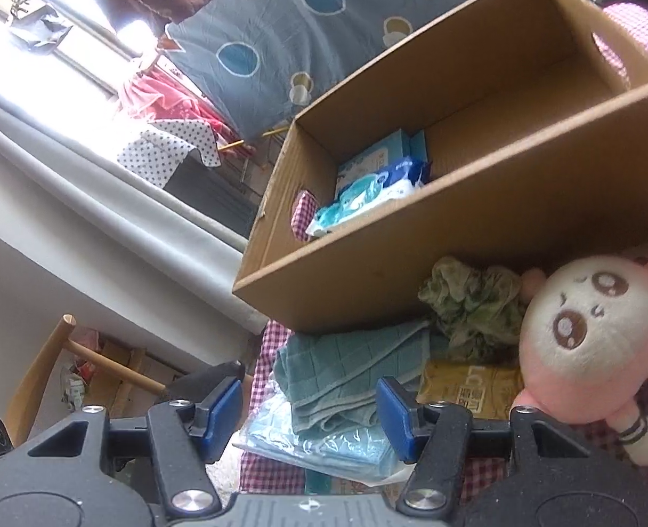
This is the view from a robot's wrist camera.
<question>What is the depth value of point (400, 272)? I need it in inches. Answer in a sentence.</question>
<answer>Seen from the camera, point (400, 272) lies at a depth of 11.2 inches.</answer>
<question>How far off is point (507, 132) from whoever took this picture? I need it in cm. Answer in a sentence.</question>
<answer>The z-distance from the camera to point (507, 132) is 37.1 centimetres.</answer>
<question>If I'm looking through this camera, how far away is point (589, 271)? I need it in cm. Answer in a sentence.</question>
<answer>Point (589, 271) has a depth from the camera of 17.2 centimetres.</answer>
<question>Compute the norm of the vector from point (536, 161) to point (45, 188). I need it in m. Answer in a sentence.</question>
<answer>Measured point to point, point (536, 161) and point (45, 188) are 1.278 metres apart.</answer>
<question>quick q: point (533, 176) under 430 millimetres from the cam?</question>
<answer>yes</answer>
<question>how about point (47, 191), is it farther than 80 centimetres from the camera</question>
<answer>yes</answer>
